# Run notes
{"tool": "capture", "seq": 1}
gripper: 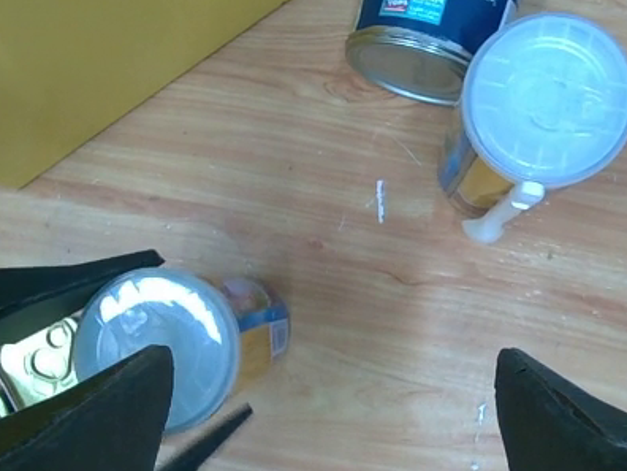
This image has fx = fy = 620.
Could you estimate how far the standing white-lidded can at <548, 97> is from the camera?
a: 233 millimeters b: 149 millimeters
a
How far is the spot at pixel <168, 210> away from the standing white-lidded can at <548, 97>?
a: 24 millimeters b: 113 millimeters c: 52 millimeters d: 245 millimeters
d
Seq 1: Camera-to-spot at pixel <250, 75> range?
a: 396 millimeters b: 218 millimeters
a
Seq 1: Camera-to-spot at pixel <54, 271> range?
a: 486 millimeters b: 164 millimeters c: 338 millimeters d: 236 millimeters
d
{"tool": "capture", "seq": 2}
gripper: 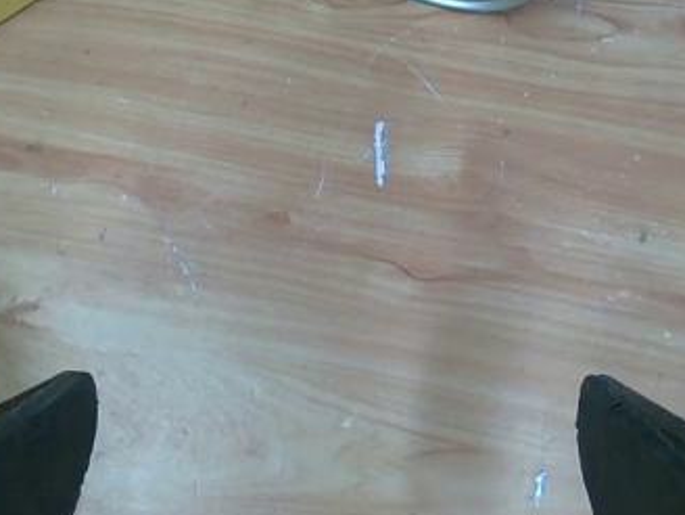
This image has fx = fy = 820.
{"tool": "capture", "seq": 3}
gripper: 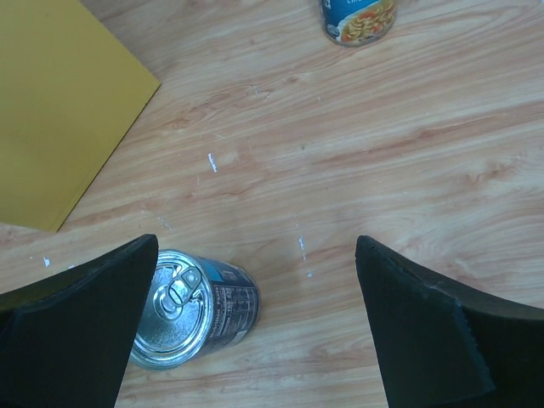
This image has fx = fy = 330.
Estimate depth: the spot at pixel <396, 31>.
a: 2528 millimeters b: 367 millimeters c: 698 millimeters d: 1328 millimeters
b
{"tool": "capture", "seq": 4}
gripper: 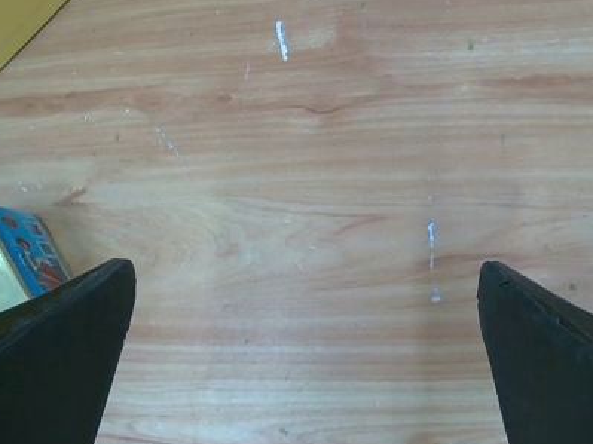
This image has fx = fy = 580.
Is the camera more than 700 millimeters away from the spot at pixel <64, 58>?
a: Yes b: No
b
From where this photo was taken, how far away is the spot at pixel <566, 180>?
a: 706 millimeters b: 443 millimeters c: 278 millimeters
c
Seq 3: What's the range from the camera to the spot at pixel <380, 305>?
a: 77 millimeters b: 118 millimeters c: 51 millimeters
b
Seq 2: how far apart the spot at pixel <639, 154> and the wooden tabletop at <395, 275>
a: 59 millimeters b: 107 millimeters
b
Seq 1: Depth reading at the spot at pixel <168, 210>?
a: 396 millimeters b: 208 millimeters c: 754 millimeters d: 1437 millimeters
a
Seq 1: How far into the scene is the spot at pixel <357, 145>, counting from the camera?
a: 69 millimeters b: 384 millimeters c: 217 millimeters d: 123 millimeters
b
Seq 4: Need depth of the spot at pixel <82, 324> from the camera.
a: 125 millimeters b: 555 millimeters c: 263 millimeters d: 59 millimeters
a
